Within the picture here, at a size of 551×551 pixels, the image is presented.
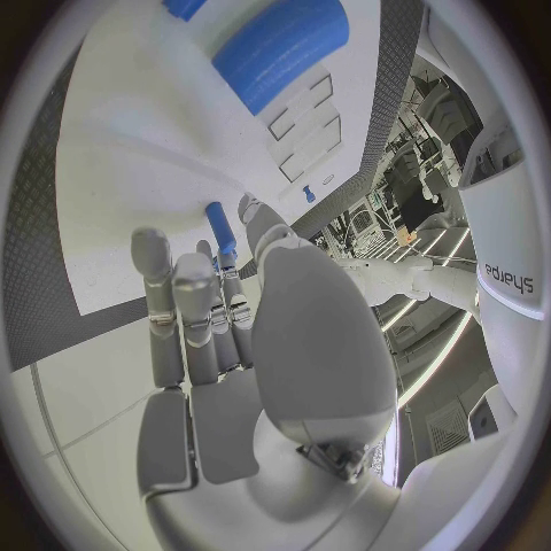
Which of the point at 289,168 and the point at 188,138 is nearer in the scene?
the point at 188,138

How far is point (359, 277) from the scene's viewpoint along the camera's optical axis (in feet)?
1.192

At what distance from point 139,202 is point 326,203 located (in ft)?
1.239

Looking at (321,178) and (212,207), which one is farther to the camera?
(321,178)

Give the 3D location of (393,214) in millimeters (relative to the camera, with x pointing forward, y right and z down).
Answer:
(2260, 2274, -894)

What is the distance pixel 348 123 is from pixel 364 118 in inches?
1.34

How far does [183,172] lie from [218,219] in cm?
4.7

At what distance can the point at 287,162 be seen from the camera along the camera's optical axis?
0.141 meters

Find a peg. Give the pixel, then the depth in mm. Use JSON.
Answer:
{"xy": [220, 230], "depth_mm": 130}

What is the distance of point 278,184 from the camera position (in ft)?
0.572

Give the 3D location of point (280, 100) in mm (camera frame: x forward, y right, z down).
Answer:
(83, 7, -98)

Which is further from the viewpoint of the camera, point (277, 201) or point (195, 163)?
point (277, 201)

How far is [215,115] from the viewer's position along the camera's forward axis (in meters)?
0.073

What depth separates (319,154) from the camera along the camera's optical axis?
0.508ft

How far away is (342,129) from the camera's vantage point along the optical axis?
136mm

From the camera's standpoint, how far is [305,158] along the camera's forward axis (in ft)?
0.499

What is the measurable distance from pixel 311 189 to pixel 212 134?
0.191 metres

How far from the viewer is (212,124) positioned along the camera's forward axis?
77 mm
